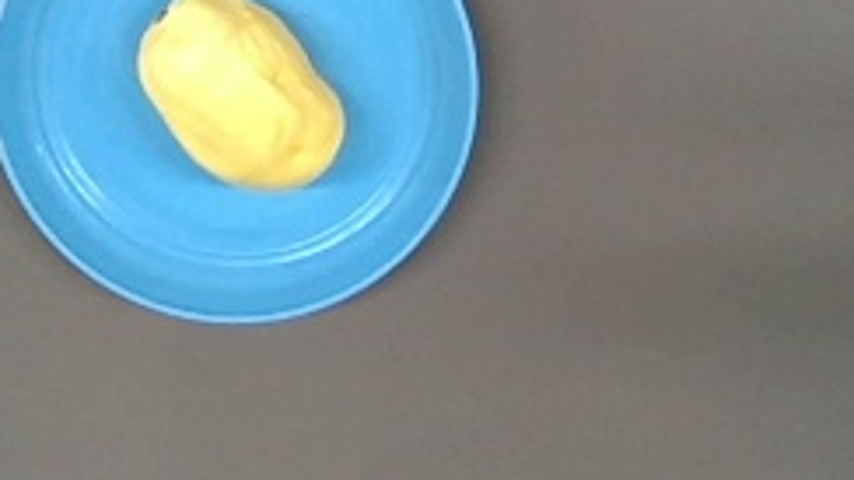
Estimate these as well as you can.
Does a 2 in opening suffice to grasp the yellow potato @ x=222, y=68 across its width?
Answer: No.
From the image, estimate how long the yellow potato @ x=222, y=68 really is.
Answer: 3.4 in, roughly.
